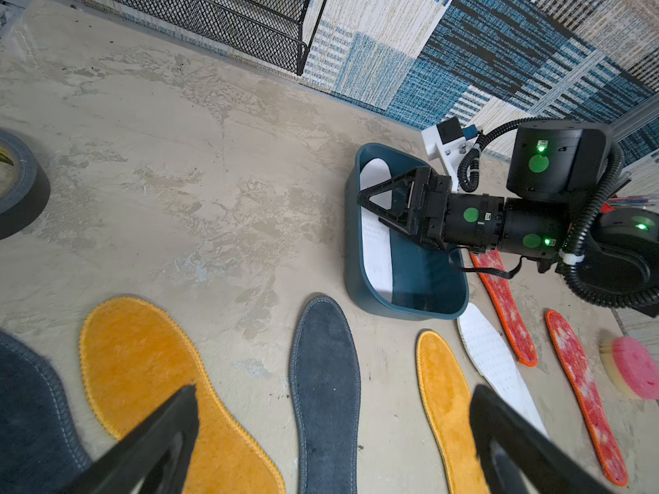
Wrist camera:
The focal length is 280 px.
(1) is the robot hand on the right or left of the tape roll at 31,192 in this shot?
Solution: right
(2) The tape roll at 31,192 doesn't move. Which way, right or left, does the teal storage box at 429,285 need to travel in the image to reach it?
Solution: left
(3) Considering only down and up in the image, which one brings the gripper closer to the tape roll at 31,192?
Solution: up
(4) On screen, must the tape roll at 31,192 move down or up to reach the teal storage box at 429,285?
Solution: down
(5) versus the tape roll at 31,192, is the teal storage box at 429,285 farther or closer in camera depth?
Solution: farther
